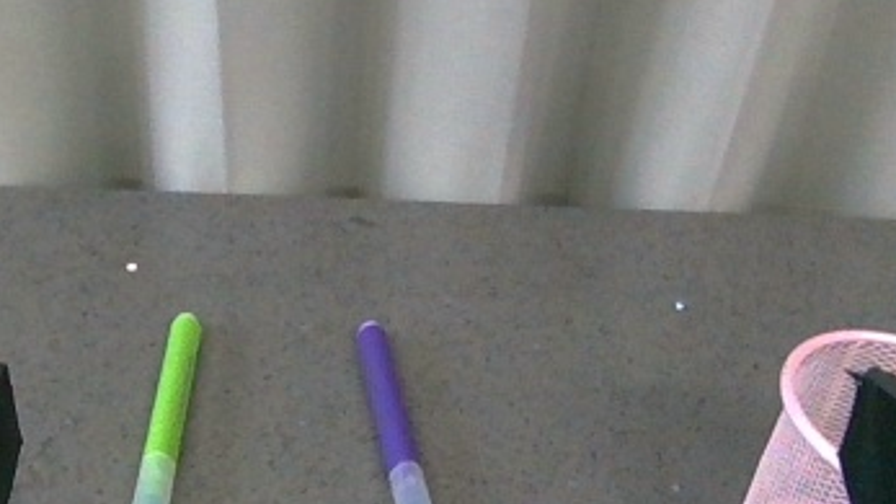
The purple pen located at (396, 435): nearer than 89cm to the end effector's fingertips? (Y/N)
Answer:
Y
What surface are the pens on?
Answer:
A grey speckled surface
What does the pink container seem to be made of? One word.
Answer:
Mesh
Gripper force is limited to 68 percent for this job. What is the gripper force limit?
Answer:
68 percent
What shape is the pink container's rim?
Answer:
Round
